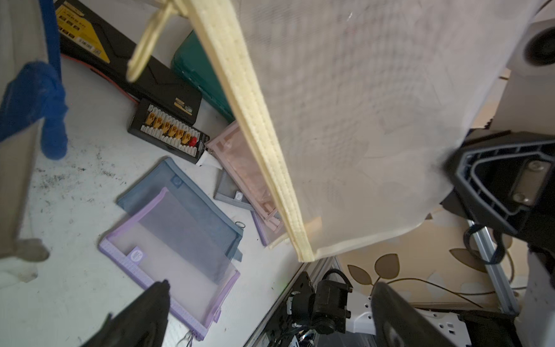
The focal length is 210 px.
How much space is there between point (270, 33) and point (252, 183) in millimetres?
419

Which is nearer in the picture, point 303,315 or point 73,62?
point 73,62

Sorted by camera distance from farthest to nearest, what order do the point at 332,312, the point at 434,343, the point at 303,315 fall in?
the point at 303,315
the point at 332,312
the point at 434,343

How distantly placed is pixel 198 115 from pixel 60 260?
326 mm

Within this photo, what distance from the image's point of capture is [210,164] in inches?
17.46

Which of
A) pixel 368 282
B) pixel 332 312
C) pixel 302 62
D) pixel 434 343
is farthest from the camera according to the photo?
pixel 368 282

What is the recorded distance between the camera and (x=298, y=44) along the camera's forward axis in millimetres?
84

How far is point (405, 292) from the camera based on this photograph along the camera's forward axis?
0.682 meters

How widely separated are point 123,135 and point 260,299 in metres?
0.399

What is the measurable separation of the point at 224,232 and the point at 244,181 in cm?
11.2

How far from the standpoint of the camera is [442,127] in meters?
0.131

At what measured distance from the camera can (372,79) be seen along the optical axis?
0.337 feet

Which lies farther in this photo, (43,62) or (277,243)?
(277,243)

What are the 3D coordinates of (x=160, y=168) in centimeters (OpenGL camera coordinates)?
(-21.1, 0.9, -37.5)

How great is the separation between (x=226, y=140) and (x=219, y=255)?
8.54 inches

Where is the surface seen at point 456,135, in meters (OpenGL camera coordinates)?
(0.112, 0.022, -0.137)

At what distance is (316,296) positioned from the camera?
0.462m

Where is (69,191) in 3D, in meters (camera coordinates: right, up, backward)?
(-0.278, -0.022, -0.274)

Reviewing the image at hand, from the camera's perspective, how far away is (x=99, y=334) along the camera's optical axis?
0.064m

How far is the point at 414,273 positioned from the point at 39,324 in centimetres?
81.1

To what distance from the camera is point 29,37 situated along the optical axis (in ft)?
0.393

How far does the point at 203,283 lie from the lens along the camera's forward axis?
37.4 centimetres

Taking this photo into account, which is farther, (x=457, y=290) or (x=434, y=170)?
(x=457, y=290)
